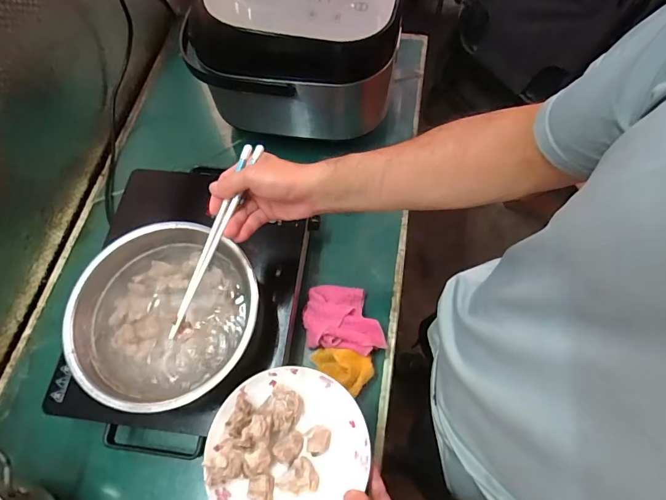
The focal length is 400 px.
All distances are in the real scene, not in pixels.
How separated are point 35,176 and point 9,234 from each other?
0.104 metres

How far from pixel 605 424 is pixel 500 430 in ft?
0.328

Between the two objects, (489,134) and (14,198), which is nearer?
(489,134)

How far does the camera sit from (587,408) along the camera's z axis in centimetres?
23.8

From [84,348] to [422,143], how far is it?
0.479 meters

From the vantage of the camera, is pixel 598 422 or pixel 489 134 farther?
pixel 489 134

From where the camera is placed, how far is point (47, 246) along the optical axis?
708 millimetres

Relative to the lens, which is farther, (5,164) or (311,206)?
(5,164)

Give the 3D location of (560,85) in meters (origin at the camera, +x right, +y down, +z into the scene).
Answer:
(0.827, -0.599, 1.471)

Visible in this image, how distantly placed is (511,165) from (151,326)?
1.583 ft

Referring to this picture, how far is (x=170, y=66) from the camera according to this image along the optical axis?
0.980 m

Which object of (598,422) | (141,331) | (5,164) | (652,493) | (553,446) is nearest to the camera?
(652,493)

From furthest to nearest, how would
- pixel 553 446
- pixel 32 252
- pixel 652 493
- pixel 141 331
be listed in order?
pixel 32 252 → pixel 141 331 → pixel 553 446 → pixel 652 493

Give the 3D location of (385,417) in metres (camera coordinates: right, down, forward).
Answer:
(0.076, 0.243, 0.588)

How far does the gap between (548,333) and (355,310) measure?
1.161 ft

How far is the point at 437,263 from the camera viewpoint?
5.164 feet

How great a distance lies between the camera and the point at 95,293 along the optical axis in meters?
0.532

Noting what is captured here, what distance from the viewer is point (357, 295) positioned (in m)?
0.640

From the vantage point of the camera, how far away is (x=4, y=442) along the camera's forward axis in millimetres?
583

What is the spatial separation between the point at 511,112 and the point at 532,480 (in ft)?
1.081

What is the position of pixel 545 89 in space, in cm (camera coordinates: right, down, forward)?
(78.8, -59.6, 150.3)

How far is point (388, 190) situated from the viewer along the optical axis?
0.441m

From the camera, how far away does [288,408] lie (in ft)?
1.493
